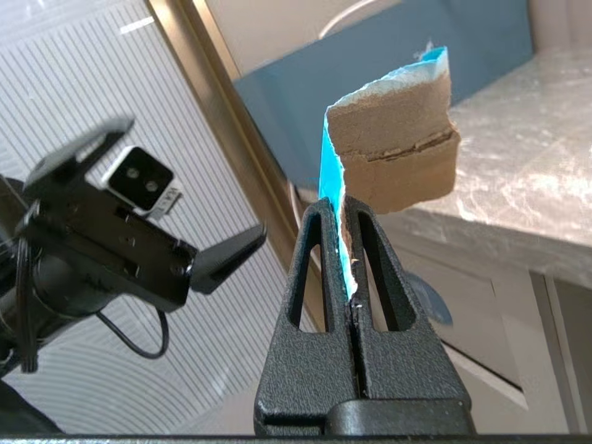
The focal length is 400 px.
### the depth at the scrap at pixel (x=395, y=153) (centimeters)? Format: JSON
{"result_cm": 14.2}

### the depth at the point at (x=393, y=169) (centimeters)? Format: JSON
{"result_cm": 14.6}

### the depth at the point at (x=494, y=291) (centimeters)? Format: JSON
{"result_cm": 41.8}

### the depth at the point at (x=578, y=337) (centimeters)? Format: JSON
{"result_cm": 38.8}

### the depth at the point at (x=33, y=242) (centimeters)? Format: JSON
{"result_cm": 24.1}

### the depth at the point at (x=39, y=143) (centimeters)? Format: JSON
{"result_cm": 66.9}

